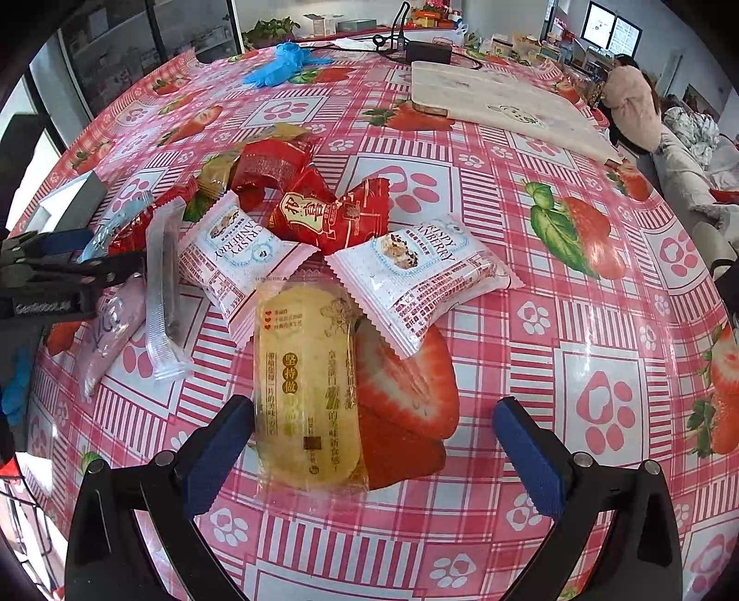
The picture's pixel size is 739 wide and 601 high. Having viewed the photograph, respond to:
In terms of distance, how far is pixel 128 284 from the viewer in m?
0.119

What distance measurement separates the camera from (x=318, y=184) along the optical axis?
13.2cm

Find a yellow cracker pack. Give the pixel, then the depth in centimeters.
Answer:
(307, 389), 9.8 centimeters

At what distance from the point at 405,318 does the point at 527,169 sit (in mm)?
176

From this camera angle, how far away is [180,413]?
4.26 inches

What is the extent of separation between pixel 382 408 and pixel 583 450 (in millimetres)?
103

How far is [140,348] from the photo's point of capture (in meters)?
0.121

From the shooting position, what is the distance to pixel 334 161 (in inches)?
6.91

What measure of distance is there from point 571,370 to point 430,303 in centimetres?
8.3

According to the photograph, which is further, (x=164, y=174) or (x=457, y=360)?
(x=164, y=174)

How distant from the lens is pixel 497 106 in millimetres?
210

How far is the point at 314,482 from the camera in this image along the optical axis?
0.087 metres

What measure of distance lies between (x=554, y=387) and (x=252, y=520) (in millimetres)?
149

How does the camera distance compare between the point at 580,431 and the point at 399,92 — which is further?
the point at 399,92

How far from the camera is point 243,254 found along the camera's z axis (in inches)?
4.79

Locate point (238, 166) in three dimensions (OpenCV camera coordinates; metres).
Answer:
(-0.084, -0.095, 0.147)

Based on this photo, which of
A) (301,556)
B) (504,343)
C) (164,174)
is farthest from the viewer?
(164,174)

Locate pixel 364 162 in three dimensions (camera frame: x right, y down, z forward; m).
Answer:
(-0.005, -0.104, 0.174)
